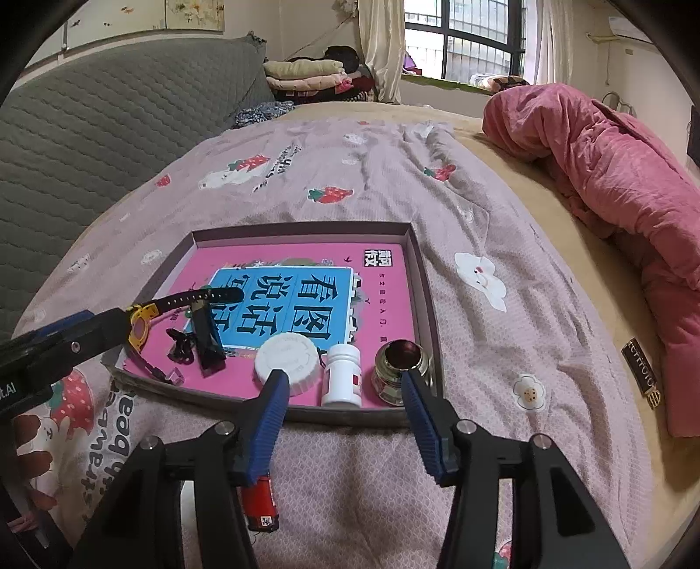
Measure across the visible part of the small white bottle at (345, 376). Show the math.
Actual size ≈ 2.5 cm
Endpoints: (323, 376), (361, 376)
Size in pixels = 361 − 323 = 38 px
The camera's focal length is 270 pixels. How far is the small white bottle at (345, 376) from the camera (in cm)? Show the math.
Depth = focal length × actual size / size in pixels = 270 × 2.5 / 38 = 17.8 cm
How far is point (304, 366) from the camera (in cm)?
18.9
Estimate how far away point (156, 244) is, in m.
0.346
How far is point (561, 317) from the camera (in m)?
0.227
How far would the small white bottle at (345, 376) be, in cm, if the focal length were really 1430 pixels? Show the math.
Depth = focal length × actual size / size in pixels = 1430 × 2.5 / 38 = 94.1 cm
